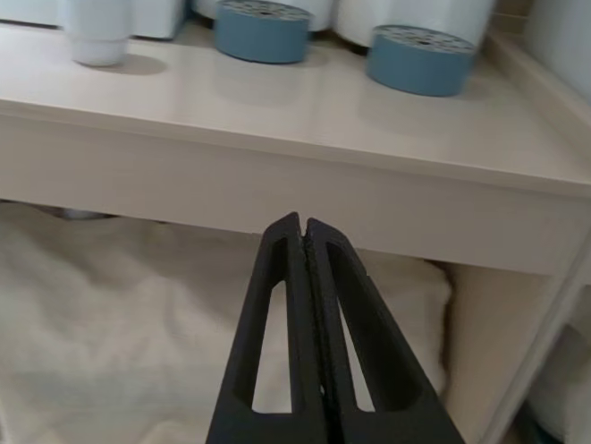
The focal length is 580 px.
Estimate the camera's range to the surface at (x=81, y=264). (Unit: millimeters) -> Close to 807 mm.
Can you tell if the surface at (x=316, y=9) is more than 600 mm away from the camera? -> Yes.
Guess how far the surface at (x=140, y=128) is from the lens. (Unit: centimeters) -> The camera is 51.7 cm from the surface at (x=140, y=128).
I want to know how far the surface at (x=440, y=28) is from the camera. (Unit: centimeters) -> Approximately 77.1 cm.
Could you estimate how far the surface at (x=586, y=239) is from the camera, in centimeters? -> Depth: 58.1 cm.
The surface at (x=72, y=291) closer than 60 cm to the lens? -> No.
